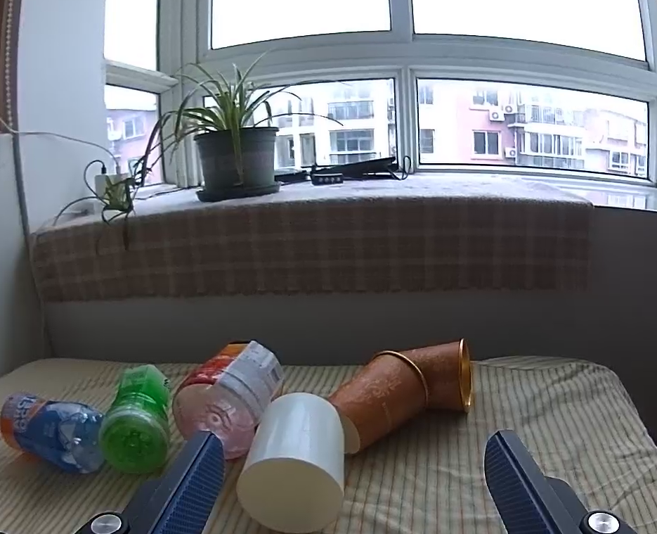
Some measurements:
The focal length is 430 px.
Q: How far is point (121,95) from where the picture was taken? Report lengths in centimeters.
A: ~106 cm
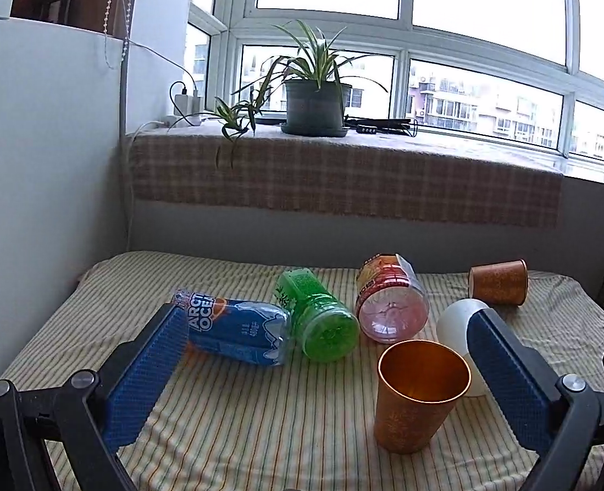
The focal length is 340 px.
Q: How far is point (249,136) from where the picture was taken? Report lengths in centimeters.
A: ~58 cm
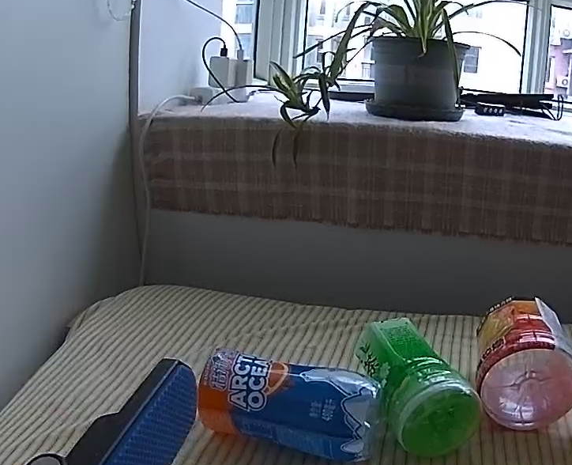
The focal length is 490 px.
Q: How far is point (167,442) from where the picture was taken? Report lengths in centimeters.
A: ~10 cm
